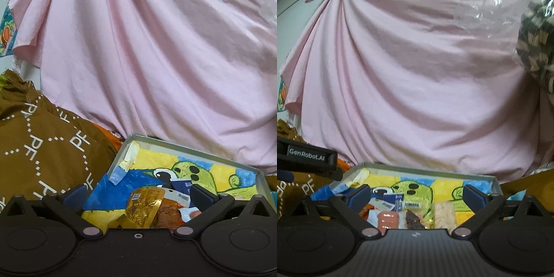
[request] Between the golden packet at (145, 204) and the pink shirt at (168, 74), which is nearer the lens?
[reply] golden packet
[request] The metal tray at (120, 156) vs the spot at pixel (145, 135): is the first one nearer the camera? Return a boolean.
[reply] True
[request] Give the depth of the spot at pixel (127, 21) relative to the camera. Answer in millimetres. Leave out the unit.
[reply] 279
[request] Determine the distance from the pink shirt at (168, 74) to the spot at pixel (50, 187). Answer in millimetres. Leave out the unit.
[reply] 292
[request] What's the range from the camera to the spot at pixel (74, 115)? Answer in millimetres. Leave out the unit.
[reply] 277
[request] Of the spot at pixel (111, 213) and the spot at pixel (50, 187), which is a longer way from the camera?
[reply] spot at pixel (111, 213)
